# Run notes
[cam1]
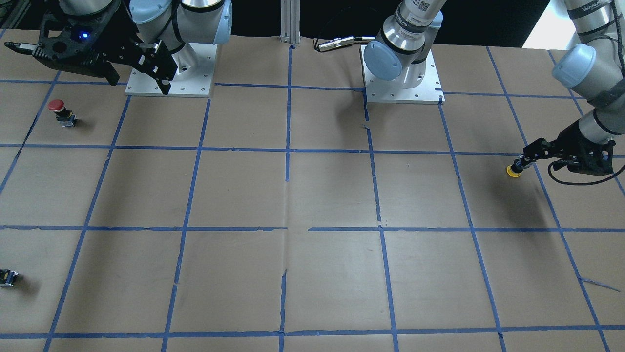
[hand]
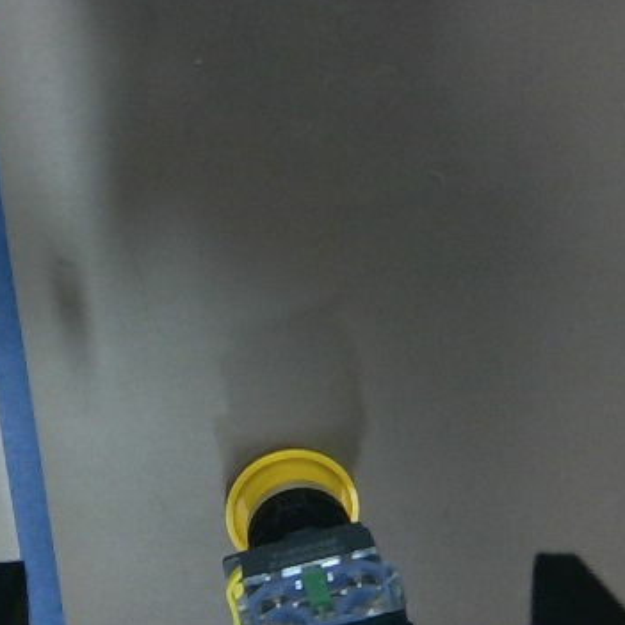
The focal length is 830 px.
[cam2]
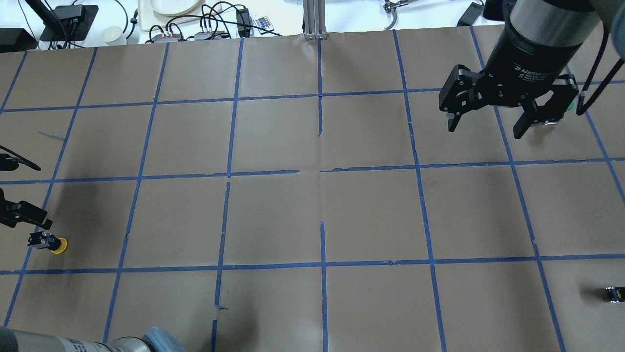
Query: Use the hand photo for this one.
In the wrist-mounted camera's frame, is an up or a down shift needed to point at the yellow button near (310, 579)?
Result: down
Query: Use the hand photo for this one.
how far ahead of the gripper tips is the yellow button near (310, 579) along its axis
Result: 0.021 m
